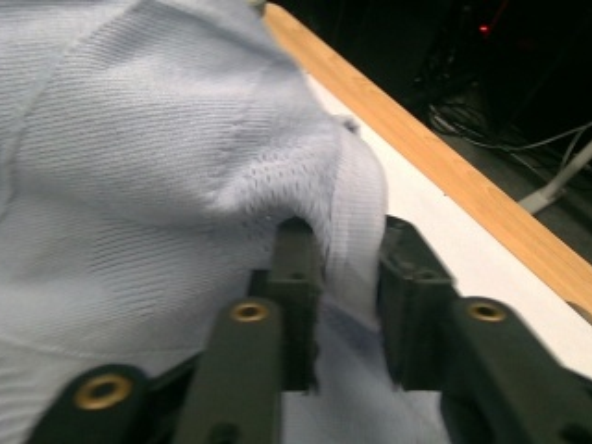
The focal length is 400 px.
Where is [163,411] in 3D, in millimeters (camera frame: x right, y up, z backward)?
(-20, -29, -62)

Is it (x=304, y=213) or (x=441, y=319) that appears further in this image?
(x=304, y=213)

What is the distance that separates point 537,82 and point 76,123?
164.2cm

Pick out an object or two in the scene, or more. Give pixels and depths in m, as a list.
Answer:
- folded hem (356, 211): 0.098 m

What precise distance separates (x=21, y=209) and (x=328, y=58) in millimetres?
459

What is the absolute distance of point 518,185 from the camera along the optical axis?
1.587 m

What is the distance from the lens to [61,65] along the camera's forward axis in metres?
0.094

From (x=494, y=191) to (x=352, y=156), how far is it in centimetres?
36.0

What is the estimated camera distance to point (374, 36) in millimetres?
1490

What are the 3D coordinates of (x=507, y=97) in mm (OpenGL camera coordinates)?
(835, 492, -1551)

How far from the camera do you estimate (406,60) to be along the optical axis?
4.948 feet

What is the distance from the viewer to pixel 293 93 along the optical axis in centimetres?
11.9

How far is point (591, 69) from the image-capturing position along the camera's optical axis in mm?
1321

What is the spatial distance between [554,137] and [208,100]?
1.745 m

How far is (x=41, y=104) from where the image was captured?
0.096 meters

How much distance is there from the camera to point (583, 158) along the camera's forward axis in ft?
4.501

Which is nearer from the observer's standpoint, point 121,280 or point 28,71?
point 28,71
